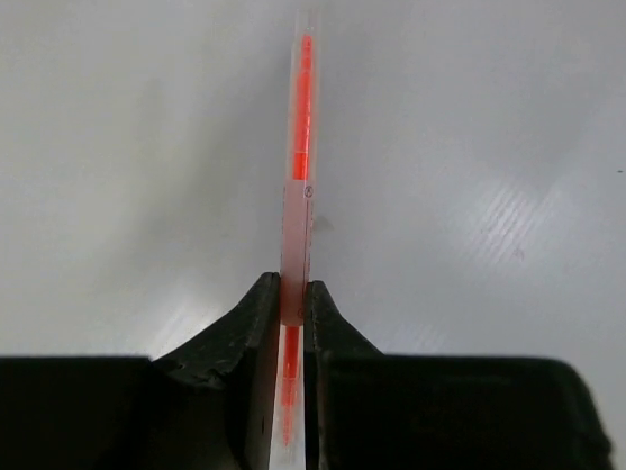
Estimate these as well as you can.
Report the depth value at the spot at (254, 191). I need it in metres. That's 0.229 m.
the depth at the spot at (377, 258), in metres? Estimated at 0.240 m.
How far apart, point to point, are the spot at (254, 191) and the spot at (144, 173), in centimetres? Roughly 5.6 cm.
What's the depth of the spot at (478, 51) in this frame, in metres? The spot at (478, 51) sits about 0.240 m away.
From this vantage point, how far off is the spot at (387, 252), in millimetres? 240 mm or so.
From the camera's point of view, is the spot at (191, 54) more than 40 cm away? No.
